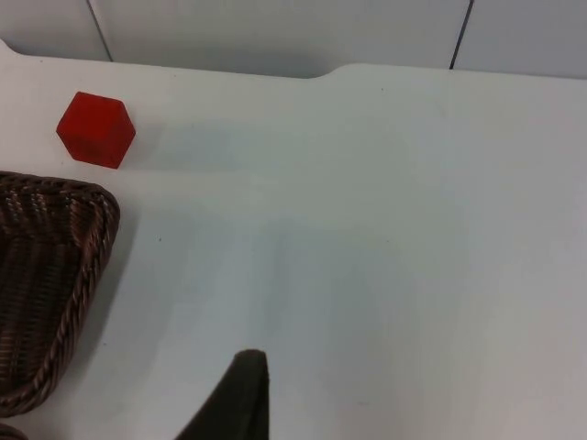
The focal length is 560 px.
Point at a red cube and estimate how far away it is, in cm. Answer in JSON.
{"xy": [94, 129], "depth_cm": 52.9}
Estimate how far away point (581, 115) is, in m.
0.586
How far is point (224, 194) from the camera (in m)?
0.548
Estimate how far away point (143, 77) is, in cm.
62.5
